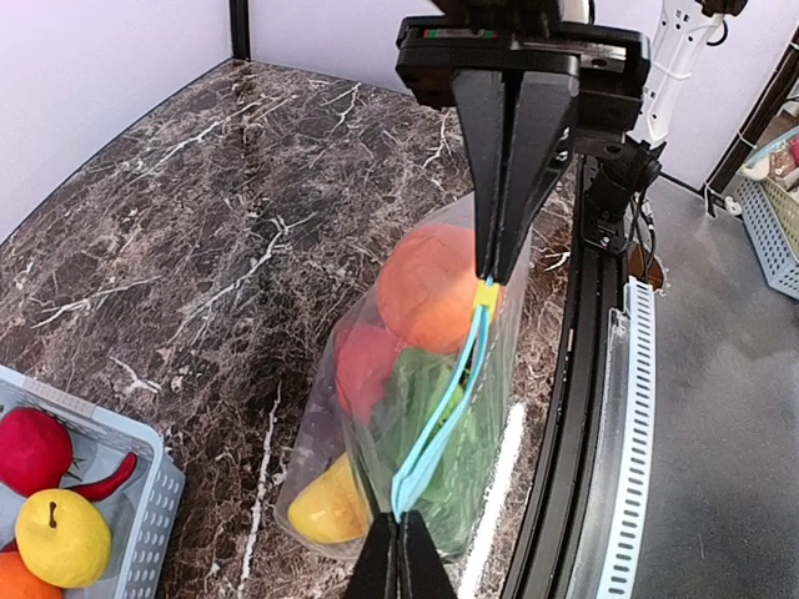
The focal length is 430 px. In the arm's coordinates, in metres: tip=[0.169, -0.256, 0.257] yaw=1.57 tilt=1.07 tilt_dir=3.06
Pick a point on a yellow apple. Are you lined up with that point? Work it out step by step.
Yellow apple: at (63, 530)
Spot straight below the gripper: (352, 562)
Gap right in the picture ≈ -0.208 m
Gap up in the picture ≈ -0.015 m, ignoring height (the point only appears above the landing spot because of the viewpoint)
Picture right, in the arm's axes = (cos(yaw), sin(yaw)) = (cos(1.57), sin(1.57)) = (0.001, 1.000)
Picture up, in the arm's axes = (-sin(yaw), cos(yaw)) = (-1.000, 0.001)
Move = gap right * picture right + gap up * picture up = -0.208 * (0.001, 1.000) + (-0.015) * (-1.000, 0.001) = (0.015, -0.208) m
New position = tip + move = (0.169, -0.256) + (0.015, -0.208) = (0.184, -0.464) m
Length of the move = sqrt(0.015^2 + (-0.208)^2) = 0.209 m
Lined up (within 0.02 m)? 0.209 >= 0.02, so no
